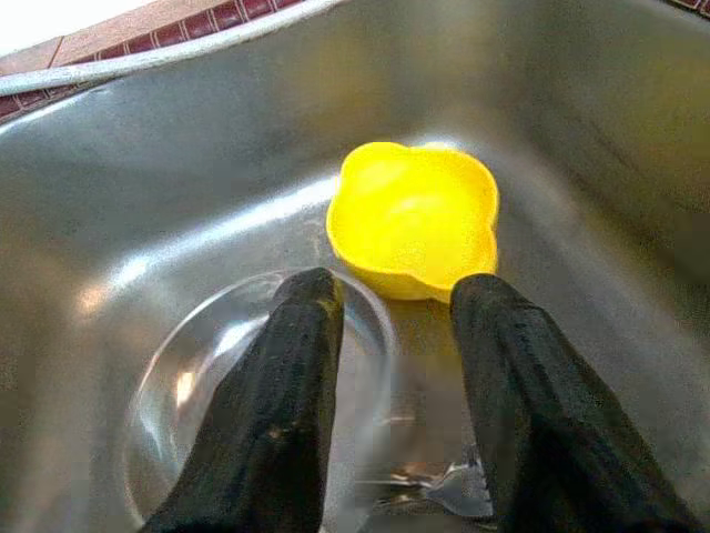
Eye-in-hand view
Length of the straight line joining pixel [511, 134] and the yellow bowl at [416, 217] in cm? Leave out the unit.
=> 9.1
Find the distance between the yellow bowl at [416, 217] and the camera. In cm, please. Leave out the unit.
=> 30.2
i need the depth for pixel [34, 428]
In cm, please. Leave out the unit.
=> 25.8
